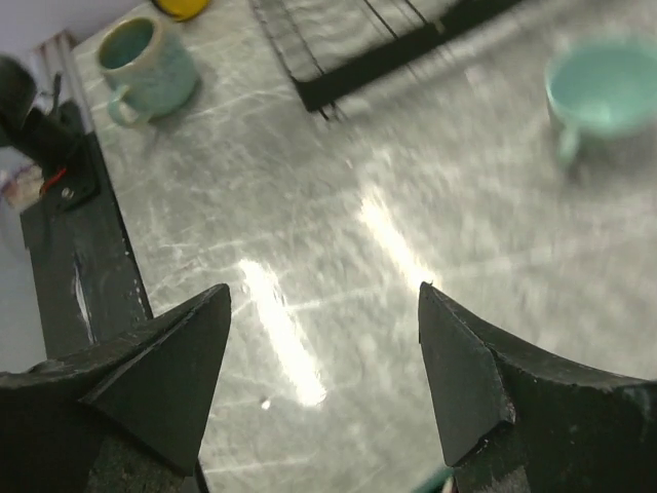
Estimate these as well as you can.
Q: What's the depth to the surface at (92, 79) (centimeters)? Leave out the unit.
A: 61.4
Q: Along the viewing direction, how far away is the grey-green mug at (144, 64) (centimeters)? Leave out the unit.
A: 45.6
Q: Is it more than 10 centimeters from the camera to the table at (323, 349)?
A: Yep.
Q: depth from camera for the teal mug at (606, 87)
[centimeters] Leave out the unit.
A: 34.9
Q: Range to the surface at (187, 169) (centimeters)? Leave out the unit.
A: 48.1
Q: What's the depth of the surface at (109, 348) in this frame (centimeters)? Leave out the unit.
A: 8.7
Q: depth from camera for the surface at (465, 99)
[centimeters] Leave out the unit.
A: 41.5
